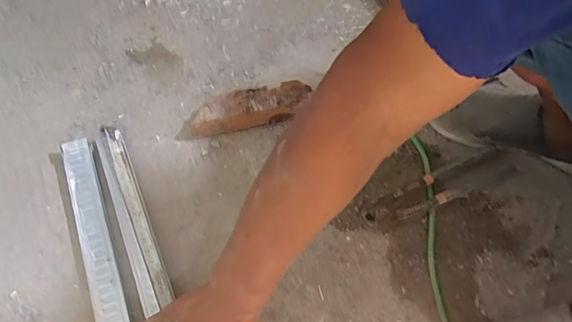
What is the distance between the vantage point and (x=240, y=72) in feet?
2.302

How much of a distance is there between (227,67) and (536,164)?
1.587 feet

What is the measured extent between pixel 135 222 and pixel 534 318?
18.02 inches

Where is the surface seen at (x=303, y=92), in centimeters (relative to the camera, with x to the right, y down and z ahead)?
(2.6, -9.9, 62.6)

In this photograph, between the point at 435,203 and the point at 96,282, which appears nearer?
the point at 96,282

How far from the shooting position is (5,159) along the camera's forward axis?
0.617 meters

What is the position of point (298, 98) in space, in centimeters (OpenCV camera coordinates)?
(1.8, -9.0, 61.9)

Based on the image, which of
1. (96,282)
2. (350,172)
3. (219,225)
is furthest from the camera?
(219,225)

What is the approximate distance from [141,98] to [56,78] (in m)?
0.160

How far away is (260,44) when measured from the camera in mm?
743

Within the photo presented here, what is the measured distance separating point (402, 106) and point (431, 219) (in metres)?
0.310

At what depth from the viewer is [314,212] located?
1.142ft

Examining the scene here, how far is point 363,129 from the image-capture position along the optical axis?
31.2 cm

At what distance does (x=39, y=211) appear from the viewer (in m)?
0.576

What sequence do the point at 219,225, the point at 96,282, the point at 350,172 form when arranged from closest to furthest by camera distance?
the point at 350,172 → the point at 96,282 → the point at 219,225

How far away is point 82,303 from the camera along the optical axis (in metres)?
0.507

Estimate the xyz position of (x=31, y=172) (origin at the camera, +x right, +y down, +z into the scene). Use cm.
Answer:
(-35.8, 1.6, 60.8)

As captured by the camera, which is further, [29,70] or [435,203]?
[29,70]

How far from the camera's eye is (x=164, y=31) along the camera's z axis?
76.6 cm

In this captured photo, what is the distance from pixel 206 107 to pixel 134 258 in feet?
0.747

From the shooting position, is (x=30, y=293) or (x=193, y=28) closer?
(x=30, y=293)

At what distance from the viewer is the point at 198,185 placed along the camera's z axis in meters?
0.595

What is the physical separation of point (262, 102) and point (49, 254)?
34.1cm
